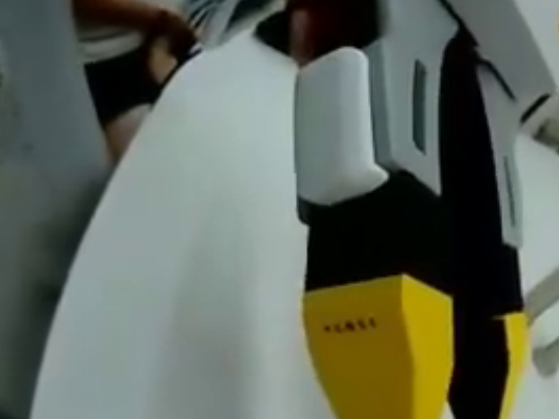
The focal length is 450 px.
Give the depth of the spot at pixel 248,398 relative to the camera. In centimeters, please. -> The depth of the spot at pixel 248,398 is 20.5 centimeters.
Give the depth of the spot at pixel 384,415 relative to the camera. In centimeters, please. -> The depth of the spot at pixel 384,415 is 7.9 centimeters.
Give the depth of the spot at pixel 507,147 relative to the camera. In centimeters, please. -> The depth of the spot at pixel 507,147 is 13.8 centimeters.
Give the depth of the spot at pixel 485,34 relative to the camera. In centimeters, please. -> The depth of the spot at pixel 485,34 is 11.6 centimeters.
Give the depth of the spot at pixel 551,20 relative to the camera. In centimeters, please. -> The depth of the spot at pixel 551,20 is 10.1 centimeters.
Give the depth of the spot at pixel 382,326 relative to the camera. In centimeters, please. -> The depth of the spot at pixel 382,326 is 8.0 centimeters.
